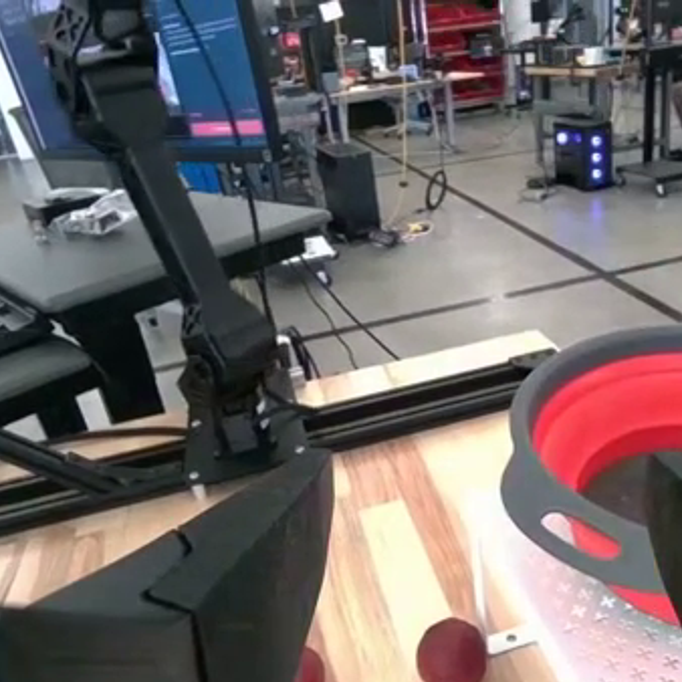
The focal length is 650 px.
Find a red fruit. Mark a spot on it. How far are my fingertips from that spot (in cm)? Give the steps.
Where the fingertips would meet: pixel (490, 474), depth: about 10.9 cm
Red fruit: pixel (452, 644), depth: about 42.3 cm
Forward = object depth - fingertip depth = 42.3 - 10.9 = 31.4 cm
Right of the fingertips: about 0.6 cm
Down from the fingertips: about 16.4 cm
Total distance = sqrt(forward^2 + right^2 + down^2) = sqrt(31.4^2 + 0.6^2 + 16.4^2) = 35.4 cm
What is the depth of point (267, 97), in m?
0.800
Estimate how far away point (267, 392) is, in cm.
69.1
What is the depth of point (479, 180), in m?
5.327
